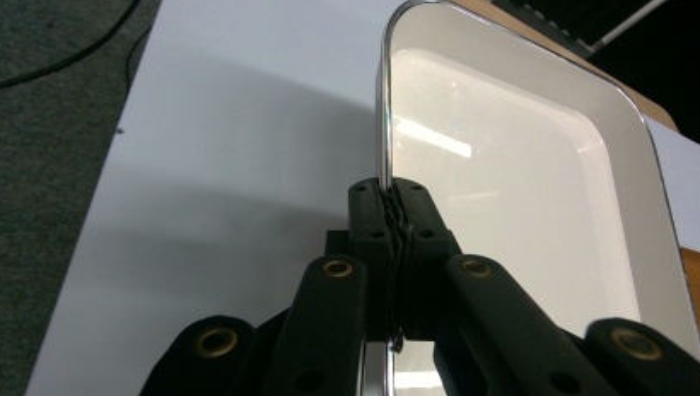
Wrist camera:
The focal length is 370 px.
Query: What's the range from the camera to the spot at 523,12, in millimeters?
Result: 2202
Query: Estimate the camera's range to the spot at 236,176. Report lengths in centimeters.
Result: 17.7
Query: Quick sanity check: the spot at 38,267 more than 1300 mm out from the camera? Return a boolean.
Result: false
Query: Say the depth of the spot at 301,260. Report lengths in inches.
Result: 6.9
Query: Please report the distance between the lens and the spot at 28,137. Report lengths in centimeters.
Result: 69.2
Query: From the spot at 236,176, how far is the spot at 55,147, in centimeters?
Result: 74.3
